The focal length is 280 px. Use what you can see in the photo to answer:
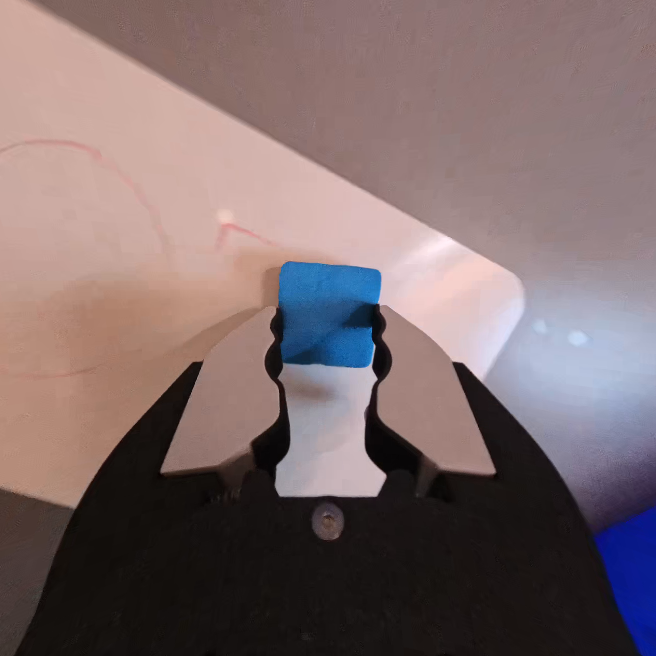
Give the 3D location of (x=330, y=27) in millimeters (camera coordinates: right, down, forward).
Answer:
(1, -142, 130)

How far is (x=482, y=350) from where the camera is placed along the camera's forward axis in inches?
6.51

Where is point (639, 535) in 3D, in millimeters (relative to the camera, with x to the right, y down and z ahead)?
(216, 144, 191)

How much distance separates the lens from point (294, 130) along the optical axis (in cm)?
13.7

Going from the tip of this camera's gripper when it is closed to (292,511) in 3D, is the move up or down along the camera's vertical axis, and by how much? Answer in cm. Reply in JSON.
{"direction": "down", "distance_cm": 4.2}

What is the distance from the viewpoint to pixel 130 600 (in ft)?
0.134

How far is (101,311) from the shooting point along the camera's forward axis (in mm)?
145

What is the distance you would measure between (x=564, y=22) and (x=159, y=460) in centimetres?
25.2

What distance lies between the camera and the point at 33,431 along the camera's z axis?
0.153 m

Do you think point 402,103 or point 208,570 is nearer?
point 208,570

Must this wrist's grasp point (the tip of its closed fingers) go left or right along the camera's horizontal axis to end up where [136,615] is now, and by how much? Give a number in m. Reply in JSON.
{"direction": "left", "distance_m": 0.027}

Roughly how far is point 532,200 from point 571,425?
0.145 m

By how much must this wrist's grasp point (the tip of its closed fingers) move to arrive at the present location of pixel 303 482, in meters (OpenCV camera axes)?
(-0.015, 0.105, 0.027)

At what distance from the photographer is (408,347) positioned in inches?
3.91

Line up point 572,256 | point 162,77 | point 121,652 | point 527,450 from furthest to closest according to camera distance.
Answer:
point 572,256, point 162,77, point 527,450, point 121,652

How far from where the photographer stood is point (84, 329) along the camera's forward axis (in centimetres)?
14.6

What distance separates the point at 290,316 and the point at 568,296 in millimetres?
165

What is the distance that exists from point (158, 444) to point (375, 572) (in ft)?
0.179

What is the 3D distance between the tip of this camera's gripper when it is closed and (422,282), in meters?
0.057

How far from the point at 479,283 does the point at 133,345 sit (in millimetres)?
196

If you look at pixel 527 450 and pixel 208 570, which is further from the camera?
pixel 527 450

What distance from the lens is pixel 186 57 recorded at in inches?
5.04

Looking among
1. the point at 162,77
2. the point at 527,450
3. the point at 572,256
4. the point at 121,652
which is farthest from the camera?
the point at 572,256

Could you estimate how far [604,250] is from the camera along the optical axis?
16.0 cm

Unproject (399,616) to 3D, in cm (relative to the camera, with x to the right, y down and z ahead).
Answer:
(1.0, 4.1, 3.9)

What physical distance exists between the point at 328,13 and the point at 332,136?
52 millimetres
